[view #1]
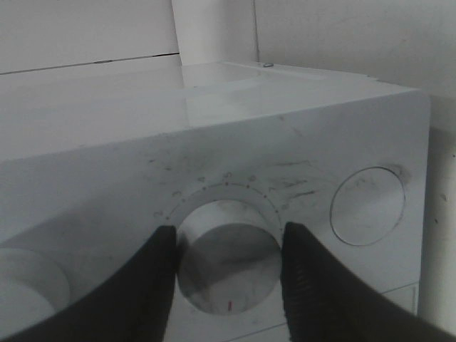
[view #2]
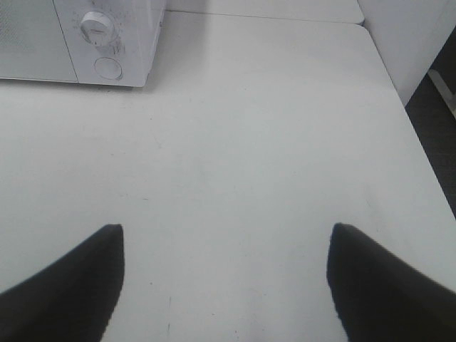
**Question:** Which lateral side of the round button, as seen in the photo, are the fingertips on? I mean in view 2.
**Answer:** right

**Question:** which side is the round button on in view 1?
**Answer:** right

